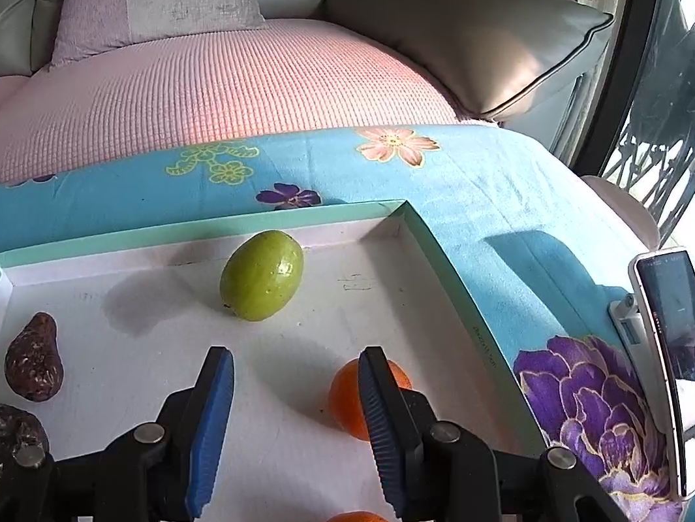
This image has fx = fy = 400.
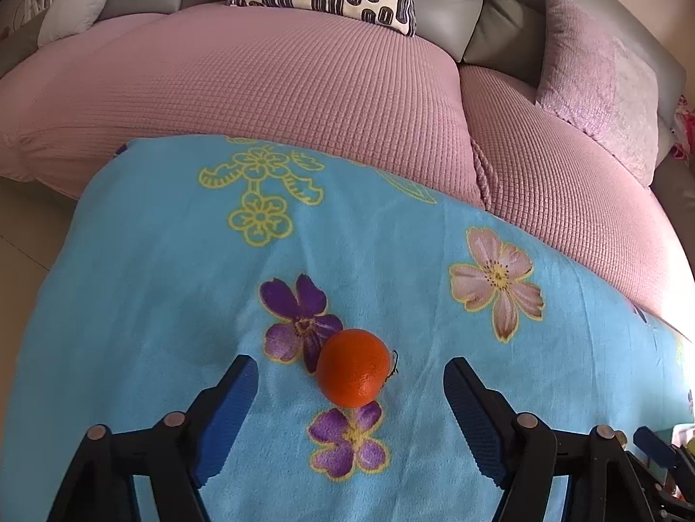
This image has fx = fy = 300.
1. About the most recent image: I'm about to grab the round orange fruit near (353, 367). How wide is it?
About 31 millimeters
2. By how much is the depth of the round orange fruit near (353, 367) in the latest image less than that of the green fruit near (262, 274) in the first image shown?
89 millimeters
